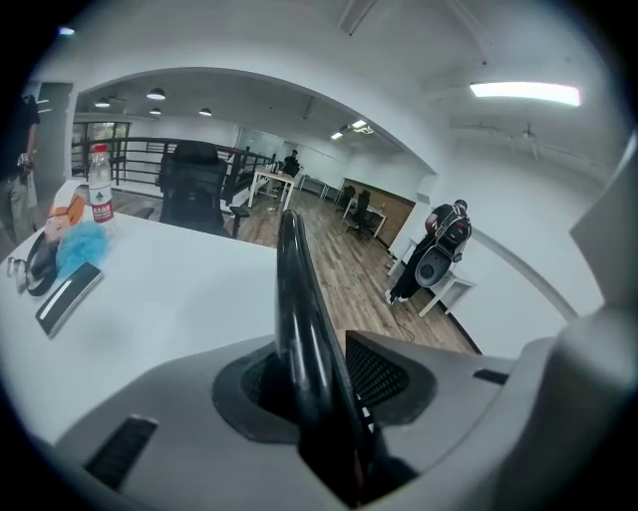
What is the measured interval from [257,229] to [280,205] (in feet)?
5.919

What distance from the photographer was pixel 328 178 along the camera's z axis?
5854 millimetres

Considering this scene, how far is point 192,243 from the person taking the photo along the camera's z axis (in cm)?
34.9

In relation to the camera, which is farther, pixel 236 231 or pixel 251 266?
pixel 236 231

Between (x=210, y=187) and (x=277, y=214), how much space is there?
2127 mm

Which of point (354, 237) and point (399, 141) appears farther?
point (354, 237)

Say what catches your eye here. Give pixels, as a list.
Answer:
- thin curved black bar (296,284)

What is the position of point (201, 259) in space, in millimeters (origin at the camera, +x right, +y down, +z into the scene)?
(-304, 5, 324)

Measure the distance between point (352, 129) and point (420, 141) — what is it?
9.764 ft

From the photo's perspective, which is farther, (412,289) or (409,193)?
(409,193)

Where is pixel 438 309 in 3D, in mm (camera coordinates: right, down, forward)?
(2101, 935, 2239)

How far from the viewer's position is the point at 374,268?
8.592ft

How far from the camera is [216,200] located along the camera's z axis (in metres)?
1.032

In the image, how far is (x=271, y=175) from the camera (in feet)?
8.592

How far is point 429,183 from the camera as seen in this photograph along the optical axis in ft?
8.906

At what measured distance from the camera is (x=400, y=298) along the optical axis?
1975 mm

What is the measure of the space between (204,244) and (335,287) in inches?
58.83

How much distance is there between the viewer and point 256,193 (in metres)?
3.838
